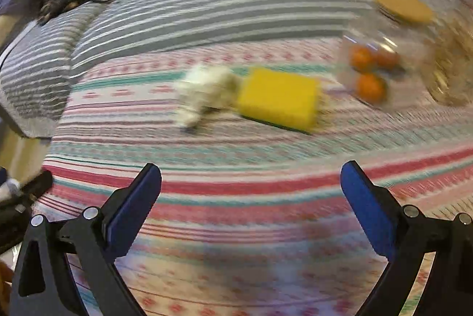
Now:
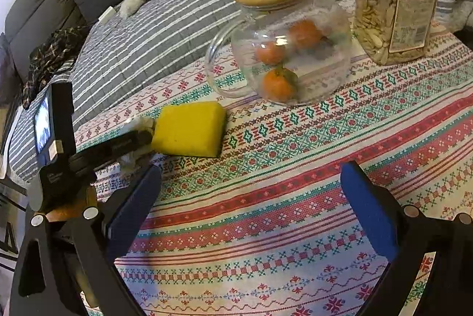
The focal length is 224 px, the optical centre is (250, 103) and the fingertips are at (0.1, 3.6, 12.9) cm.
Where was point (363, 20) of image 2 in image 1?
[434, 63]
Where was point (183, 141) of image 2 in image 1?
[272, 108]
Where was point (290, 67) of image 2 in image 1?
[381, 76]
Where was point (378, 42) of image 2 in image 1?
[443, 84]
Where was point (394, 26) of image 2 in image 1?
[460, 76]
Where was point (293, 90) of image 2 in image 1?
[382, 95]
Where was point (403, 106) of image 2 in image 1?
[450, 136]
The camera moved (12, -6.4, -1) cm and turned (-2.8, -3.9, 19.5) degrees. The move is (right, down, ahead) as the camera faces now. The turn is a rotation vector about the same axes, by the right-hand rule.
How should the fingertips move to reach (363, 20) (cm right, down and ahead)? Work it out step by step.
Same point in image 1: (434, 63)
Lens distortion: too large to triangulate
Depth ≈ 24.1 cm
Right of the camera ≈ 14.2 cm
Down from the camera ≈ -10.4 cm
Offset = (right, down, depth) − fingertips = (14.2, -10.4, 24.1) − (0.1, 3.6, 12.9) = (14.1, -14.0, 11.2) cm
Between the fingers? no
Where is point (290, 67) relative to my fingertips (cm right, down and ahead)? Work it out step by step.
Same point in image 1: (381, 76)
Lens distortion: too large to triangulate
Depth ≈ 22.1 cm
Right of the camera = (x − centre x) × depth ÷ focal length = (290 − 250) × 22.1 ÷ 224 = 3.9 cm
Down from the camera = (y − centre y) × depth ÷ focal length = (67 − 103) × 22.1 ÷ 224 = -3.6 cm
Offset = (right, down, depth) − fingertips = (3.9, -3.6, 22.1) − (0.1, 3.6, 12.9) = (3.8, -7.2, 9.2) cm
Between the fingers? no
